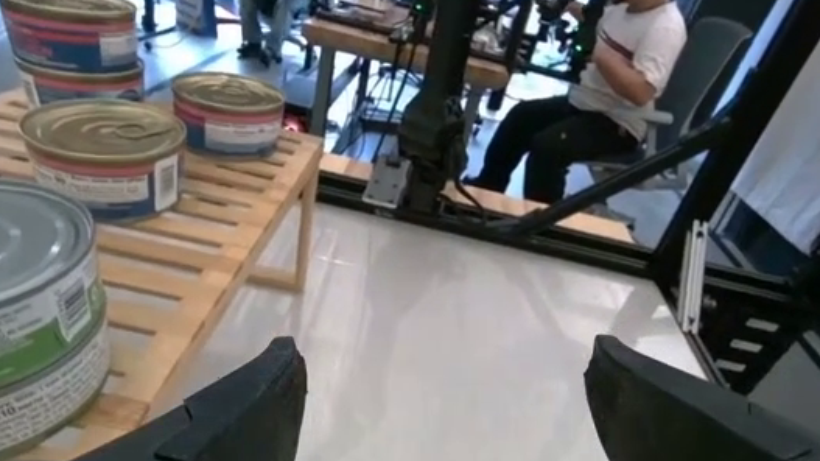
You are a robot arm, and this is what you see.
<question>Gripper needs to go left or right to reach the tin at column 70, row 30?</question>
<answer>left</answer>
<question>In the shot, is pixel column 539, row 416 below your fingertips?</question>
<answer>yes</answer>
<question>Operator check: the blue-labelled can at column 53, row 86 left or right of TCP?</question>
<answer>left</answer>
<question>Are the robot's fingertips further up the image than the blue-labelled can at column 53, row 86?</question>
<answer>no</answer>
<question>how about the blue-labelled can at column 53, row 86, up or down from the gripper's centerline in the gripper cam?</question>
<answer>up</answer>
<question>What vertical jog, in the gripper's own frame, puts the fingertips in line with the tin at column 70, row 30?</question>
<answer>up: 10 cm</answer>
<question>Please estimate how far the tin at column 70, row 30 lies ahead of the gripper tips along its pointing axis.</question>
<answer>about 28 cm</answer>
